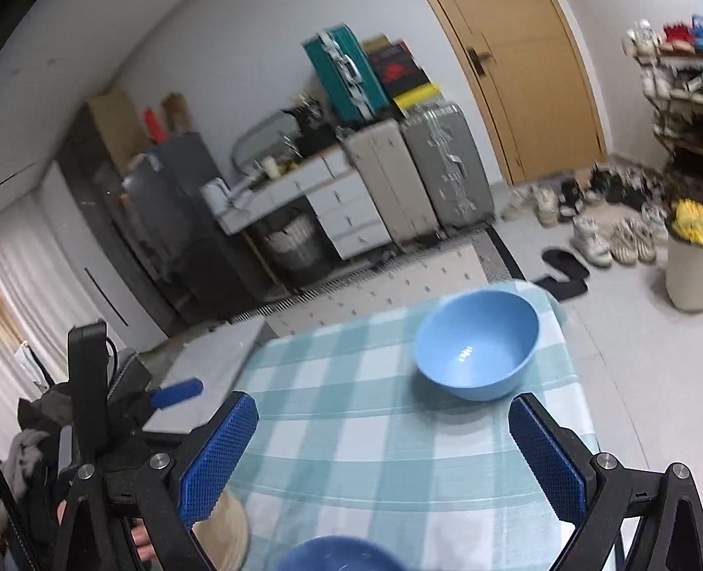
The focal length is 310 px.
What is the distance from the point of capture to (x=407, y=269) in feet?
5.435

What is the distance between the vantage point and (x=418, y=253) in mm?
1752

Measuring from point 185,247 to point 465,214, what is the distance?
75.65 inches

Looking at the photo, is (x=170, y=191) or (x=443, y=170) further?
(x=170, y=191)

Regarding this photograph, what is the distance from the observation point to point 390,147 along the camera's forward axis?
1.527m

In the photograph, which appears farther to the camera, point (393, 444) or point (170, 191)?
point (170, 191)

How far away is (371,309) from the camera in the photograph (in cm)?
151.6

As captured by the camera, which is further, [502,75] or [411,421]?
[502,75]

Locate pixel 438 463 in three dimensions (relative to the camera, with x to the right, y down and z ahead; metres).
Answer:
(0.106, 0.222, 0.329)

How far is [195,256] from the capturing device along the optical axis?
2073mm

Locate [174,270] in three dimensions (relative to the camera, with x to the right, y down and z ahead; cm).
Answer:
(-145.6, -14.8, 222.5)

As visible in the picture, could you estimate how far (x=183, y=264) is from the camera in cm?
213.9

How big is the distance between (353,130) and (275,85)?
820 millimetres

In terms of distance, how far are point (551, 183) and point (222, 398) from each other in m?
2.252

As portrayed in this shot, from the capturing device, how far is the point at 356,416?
1.509 ft

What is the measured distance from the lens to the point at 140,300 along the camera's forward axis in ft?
8.317

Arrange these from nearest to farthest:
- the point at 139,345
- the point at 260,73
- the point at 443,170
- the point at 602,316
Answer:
the point at 602,316 < the point at 443,170 < the point at 260,73 < the point at 139,345

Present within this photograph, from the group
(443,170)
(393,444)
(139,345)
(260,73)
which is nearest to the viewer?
(393,444)

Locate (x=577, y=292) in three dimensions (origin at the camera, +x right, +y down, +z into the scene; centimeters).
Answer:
(84.5, 1.0, 93.5)

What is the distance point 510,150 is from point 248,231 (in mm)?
1929

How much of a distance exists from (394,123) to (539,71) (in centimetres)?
120.3

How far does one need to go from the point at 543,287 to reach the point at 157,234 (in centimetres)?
247.7

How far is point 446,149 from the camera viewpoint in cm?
146.3
